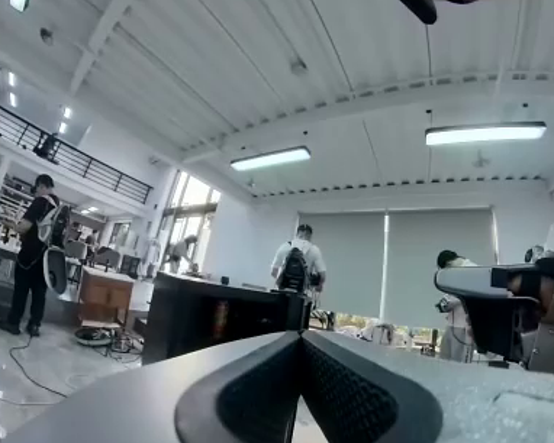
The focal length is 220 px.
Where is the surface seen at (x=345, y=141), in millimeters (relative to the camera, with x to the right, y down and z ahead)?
(898, -1076, 2724)

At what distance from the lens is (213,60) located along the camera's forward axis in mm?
1888

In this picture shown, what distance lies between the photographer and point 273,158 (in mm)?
2776

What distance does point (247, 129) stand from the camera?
111.89 inches

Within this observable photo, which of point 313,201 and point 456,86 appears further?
point 313,201

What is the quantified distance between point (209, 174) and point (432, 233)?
13.671 ft

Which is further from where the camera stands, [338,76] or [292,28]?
[338,76]

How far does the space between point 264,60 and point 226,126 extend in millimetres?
1230

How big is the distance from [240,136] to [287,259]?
180.7 cm

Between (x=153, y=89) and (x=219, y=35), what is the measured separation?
124.6cm

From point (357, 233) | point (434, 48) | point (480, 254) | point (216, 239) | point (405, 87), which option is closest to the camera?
point (434, 48)

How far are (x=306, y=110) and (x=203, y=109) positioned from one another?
1.32 m

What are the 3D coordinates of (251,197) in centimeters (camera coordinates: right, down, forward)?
(-59.5, -55.7, 511.7)

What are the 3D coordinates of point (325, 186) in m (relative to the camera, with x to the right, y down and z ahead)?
(0.912, -0.677, 4.051)

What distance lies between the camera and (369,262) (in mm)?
3691

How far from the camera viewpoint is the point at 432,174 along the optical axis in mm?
2893

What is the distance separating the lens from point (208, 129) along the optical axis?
301.2cm

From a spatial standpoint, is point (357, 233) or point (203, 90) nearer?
point (203, 90)

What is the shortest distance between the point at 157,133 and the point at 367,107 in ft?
10.15

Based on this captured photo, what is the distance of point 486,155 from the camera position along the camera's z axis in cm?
214.5

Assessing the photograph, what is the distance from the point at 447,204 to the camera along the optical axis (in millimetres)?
3032

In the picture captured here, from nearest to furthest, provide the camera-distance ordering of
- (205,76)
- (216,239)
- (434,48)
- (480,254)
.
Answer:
(434,48)
(205,76)
(480,254)
(216,239)

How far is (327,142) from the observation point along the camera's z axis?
2.84 metres
